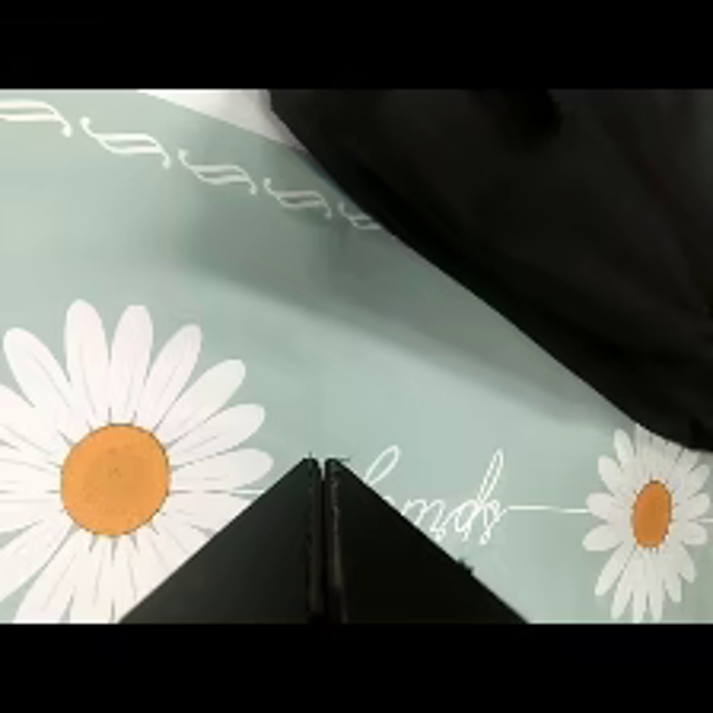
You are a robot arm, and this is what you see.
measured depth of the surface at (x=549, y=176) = 0.363 m
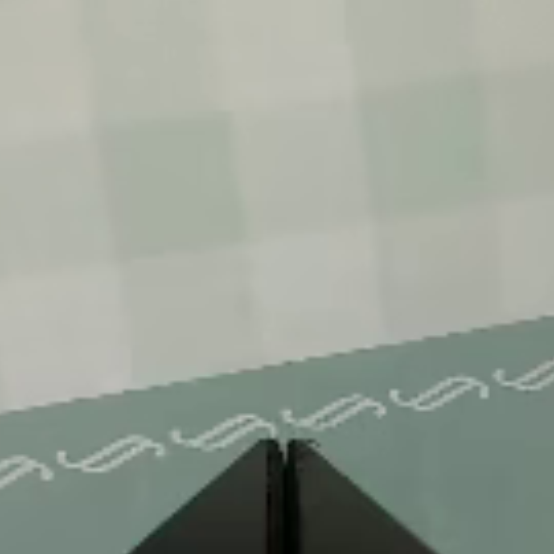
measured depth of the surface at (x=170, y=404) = 0.304 m
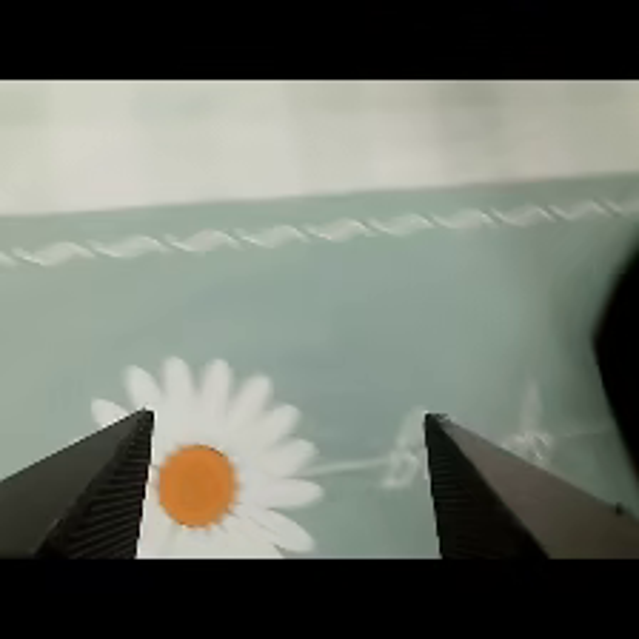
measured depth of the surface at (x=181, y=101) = 0.335 m
